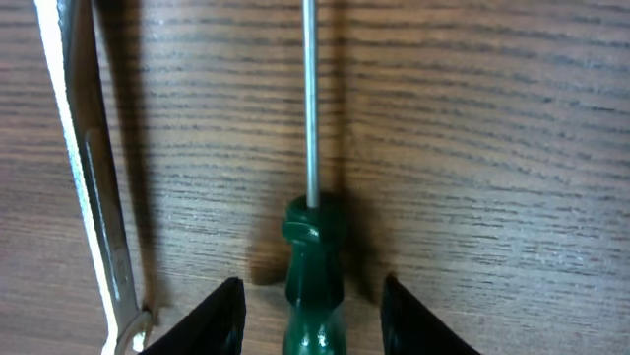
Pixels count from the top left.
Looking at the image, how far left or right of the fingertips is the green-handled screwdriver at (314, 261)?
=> Right 0.001 m
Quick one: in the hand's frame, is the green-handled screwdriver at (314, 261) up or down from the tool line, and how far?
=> Up 0.019 m
